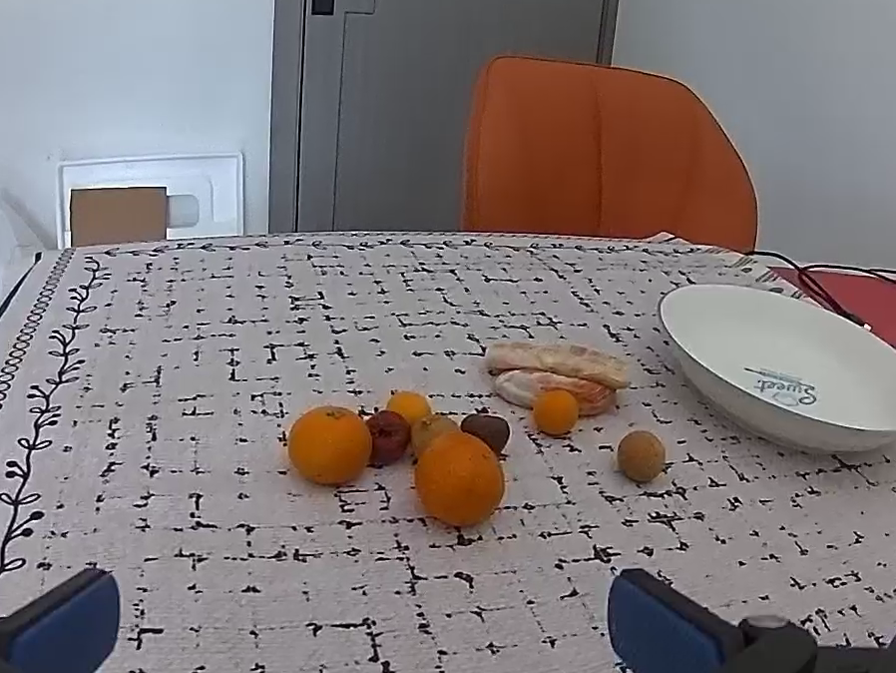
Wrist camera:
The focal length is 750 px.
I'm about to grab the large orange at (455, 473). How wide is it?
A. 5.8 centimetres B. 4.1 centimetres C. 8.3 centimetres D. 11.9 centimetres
B

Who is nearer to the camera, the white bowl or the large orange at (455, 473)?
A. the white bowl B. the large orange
B

